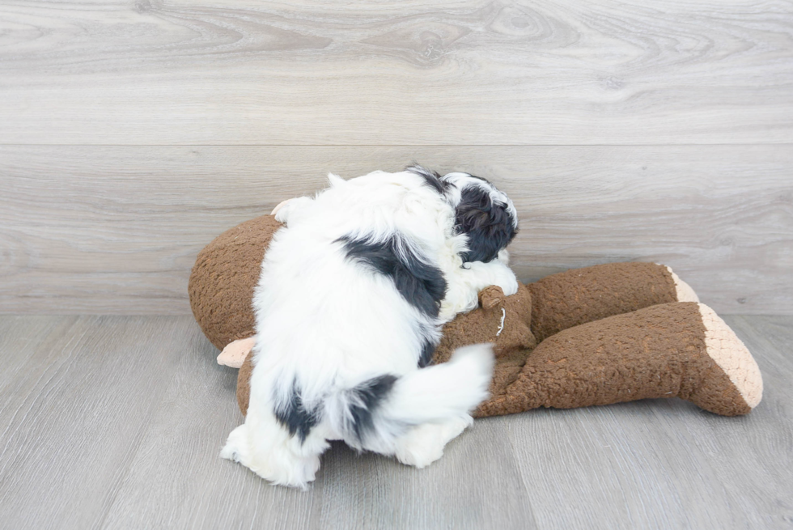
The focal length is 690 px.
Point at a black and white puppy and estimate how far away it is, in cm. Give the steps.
Position in the image: (371, 319)
Opposite edges: (277, 481), (456, 173)
Size in pixels = √((456 - 277)² + (481 - 173)²) = 356 px
Physical size ≈ 31.4 cm
Depth = focal length × physical size / size in pixels = 690 × 31.4 / 356 = 60.9 cm
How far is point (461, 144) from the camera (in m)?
0.825
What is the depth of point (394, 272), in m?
0.616
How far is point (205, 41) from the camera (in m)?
0.788
